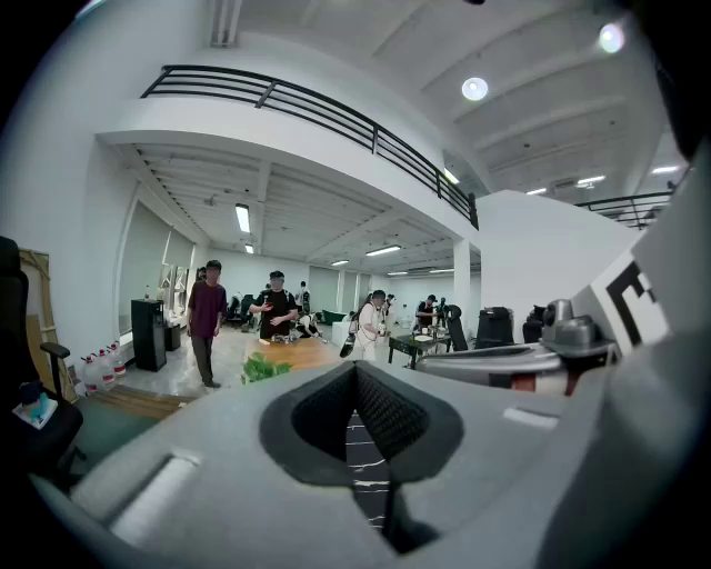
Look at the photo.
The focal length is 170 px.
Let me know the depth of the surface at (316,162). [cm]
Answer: Approx. 140 centimetres
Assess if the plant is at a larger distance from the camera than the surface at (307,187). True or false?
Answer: False
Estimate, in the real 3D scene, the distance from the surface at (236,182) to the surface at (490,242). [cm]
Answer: Approx. 516 centimetres
